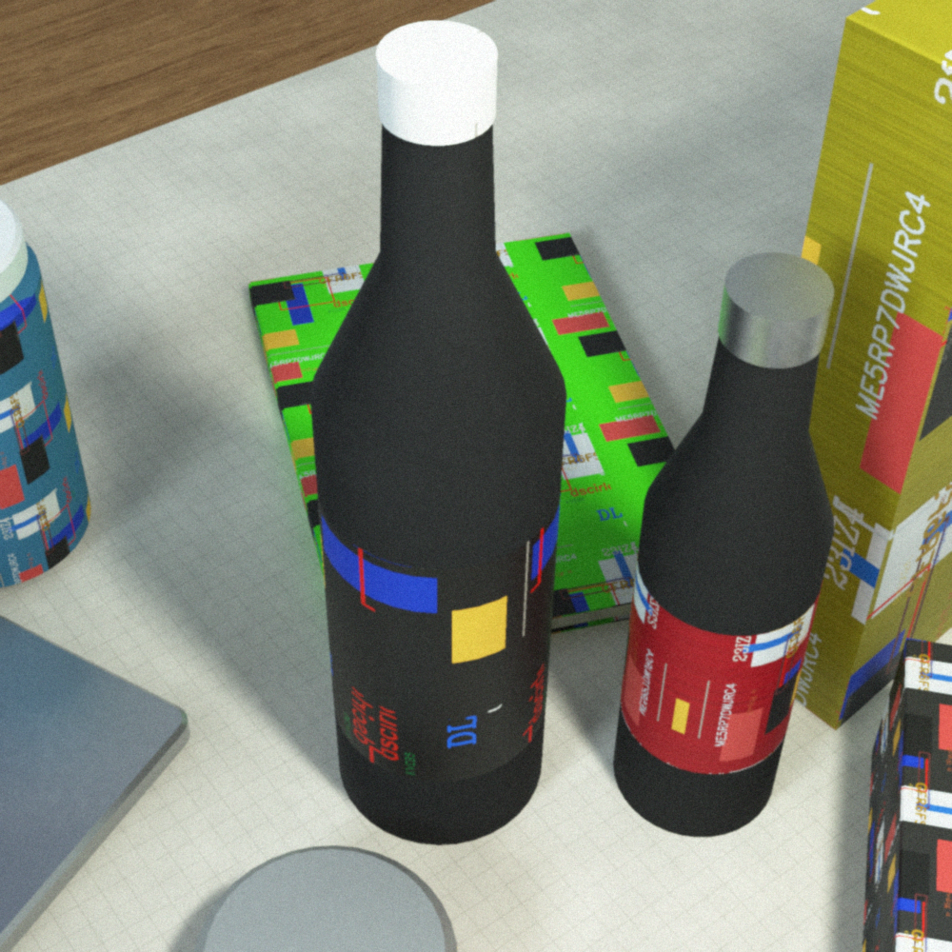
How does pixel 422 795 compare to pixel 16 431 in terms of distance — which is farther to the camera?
pixel 16 431

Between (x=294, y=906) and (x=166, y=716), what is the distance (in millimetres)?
111

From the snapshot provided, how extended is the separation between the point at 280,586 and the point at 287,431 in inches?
3.26

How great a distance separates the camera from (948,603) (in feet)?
2.18

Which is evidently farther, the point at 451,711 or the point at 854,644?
the point at 854,644

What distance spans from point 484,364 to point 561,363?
1.021 ft

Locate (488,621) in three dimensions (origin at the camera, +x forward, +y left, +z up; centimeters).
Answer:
(52.9, -0.4, -4.5)

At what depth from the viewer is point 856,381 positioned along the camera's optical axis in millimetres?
546

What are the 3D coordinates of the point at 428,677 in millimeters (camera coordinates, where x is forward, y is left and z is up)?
(543, 15, -64)

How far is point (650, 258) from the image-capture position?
850mm

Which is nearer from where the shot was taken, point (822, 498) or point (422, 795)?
point (822, 498)

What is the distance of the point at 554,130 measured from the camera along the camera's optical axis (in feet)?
3.04

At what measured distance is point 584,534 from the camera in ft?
2.31

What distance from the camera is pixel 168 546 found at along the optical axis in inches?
28.03

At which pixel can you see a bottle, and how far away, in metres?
(439, 473), 0.479 metres

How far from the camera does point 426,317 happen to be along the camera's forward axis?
0.46m

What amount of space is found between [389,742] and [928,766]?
6.97 inches

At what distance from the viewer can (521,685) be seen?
1.855ft
